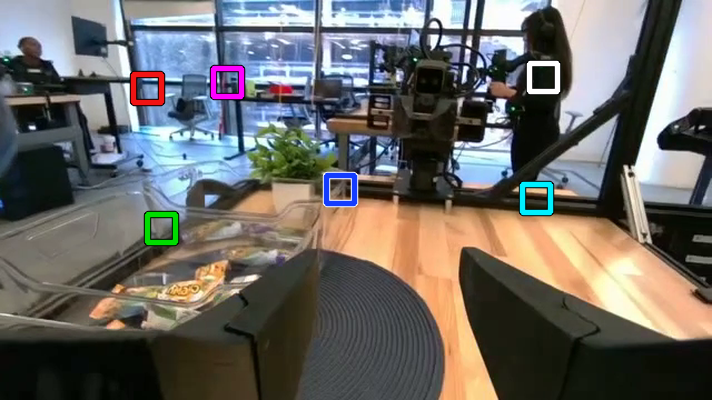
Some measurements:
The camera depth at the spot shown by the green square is 0.5 metres.
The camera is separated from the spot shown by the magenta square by 4.8 metres.
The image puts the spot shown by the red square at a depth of 5.0 metres.
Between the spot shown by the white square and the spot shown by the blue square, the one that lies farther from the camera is the spot shown by the white square.
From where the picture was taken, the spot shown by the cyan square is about 0.8 metres away.
